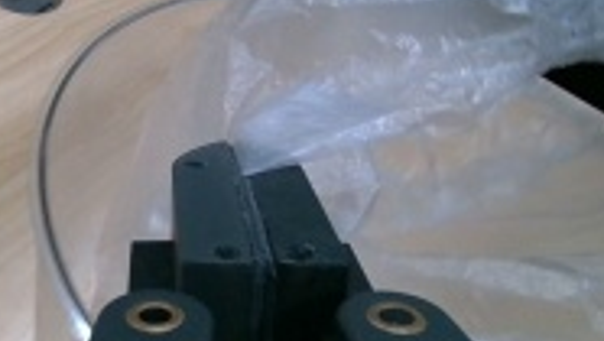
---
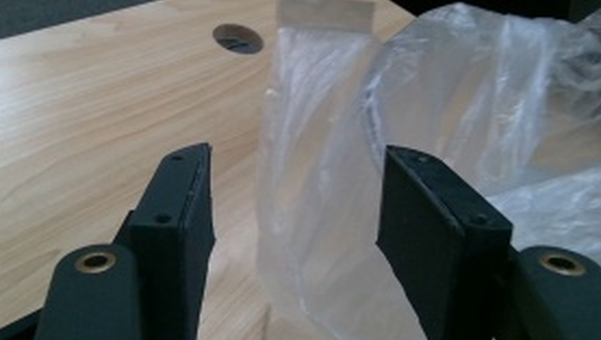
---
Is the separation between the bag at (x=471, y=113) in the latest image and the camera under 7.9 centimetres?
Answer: No.
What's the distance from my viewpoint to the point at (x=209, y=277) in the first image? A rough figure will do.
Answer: 8 centimetres.
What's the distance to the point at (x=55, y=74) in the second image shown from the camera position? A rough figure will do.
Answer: 33 centimetres.
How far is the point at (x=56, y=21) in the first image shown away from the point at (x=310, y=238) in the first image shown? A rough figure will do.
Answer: 38 centimetres.
